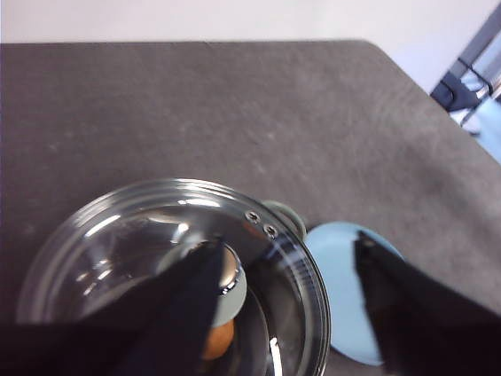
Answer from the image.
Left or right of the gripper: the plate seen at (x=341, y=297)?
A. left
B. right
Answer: B.
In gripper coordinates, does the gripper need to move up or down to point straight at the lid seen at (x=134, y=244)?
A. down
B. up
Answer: A.
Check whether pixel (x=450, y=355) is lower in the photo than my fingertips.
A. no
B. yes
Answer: B.
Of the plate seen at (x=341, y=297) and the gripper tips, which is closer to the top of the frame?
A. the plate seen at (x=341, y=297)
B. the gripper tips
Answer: B.
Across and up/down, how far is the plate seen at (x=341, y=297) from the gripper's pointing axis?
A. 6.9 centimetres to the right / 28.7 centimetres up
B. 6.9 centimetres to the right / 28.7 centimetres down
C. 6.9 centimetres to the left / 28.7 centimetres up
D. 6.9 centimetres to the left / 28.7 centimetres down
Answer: B.
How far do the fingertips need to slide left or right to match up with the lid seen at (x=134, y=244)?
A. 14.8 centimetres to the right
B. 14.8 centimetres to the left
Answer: B.
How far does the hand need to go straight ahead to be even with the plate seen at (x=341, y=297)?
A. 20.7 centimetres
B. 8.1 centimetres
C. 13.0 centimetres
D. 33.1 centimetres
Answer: D.
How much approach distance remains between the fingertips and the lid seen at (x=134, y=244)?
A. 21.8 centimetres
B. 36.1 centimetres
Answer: A.
